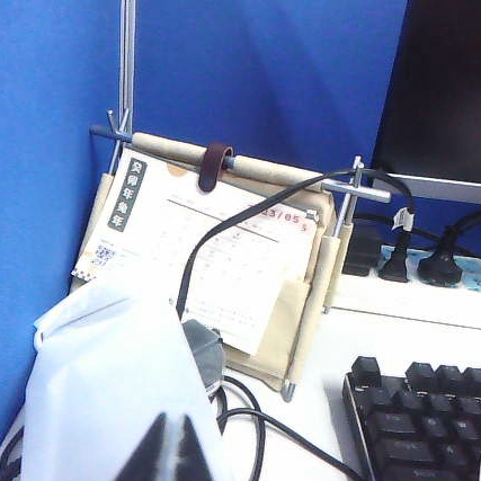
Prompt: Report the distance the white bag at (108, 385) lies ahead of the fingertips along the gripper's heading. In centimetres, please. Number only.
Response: 13.4

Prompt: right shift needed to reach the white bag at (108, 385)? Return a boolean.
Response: false

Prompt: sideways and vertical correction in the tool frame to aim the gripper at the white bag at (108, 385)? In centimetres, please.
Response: left by 5.4, down by 13.6

